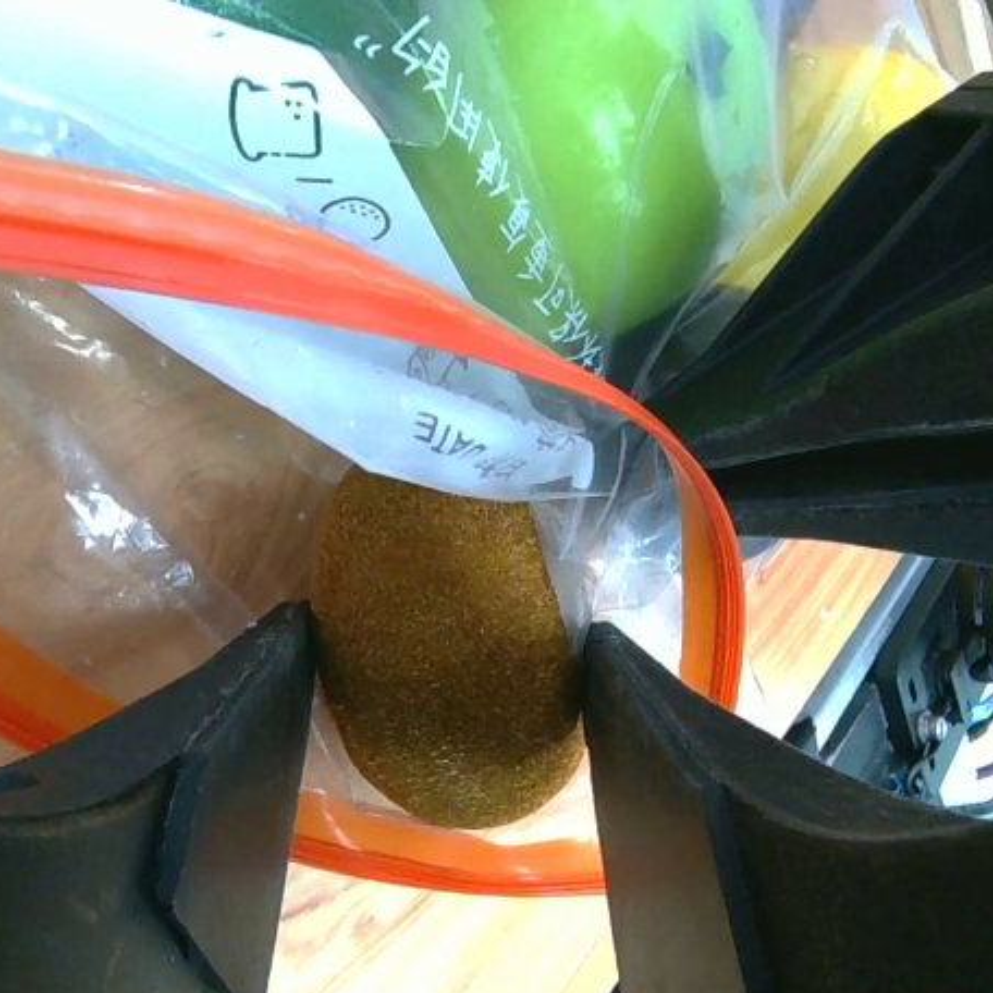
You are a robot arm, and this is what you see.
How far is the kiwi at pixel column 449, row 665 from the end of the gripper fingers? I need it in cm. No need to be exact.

~2 centimetres.

